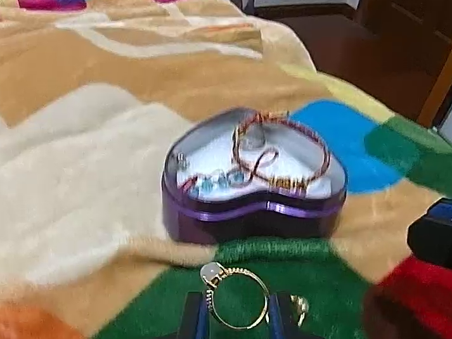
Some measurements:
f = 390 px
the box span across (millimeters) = 102
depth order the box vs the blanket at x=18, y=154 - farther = blanket
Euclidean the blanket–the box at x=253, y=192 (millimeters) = 167
